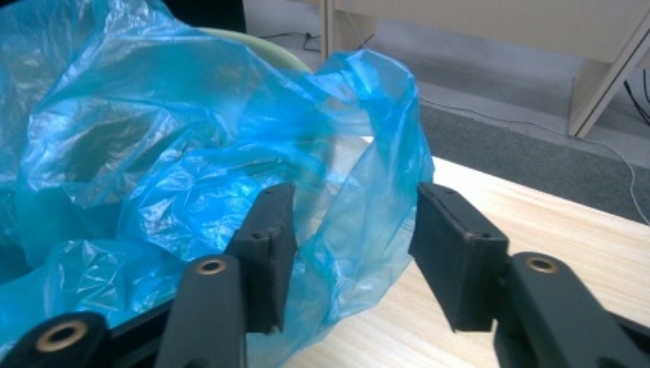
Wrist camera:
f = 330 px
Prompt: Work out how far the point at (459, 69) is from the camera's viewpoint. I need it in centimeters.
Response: 177.7 cm

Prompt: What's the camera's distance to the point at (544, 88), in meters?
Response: 1.640 m

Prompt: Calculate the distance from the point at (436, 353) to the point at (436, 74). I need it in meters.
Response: 1.718 m

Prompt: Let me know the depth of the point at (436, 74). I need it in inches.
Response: 68.9 in

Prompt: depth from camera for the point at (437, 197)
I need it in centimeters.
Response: 8.9 cm

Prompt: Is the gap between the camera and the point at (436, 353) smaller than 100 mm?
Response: No

